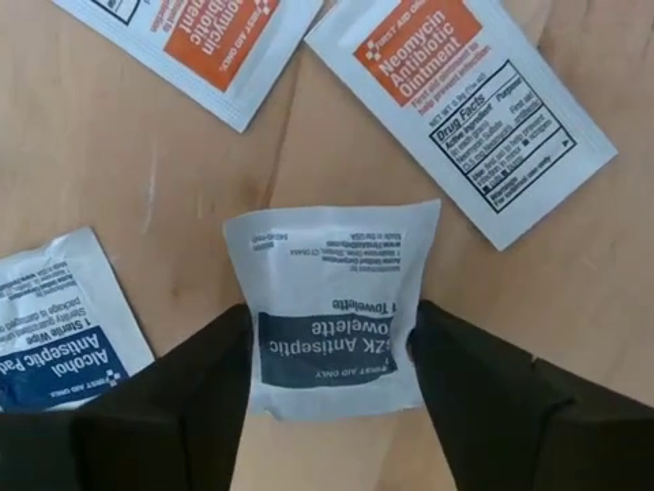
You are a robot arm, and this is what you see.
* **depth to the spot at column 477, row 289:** 10.7 cm.
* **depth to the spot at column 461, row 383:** 8.2 cm.
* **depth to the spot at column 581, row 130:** 9.7 cm.
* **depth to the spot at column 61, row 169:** 9.4 cm.
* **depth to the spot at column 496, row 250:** 10.4 cm.
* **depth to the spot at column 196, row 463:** 6.3 cm.
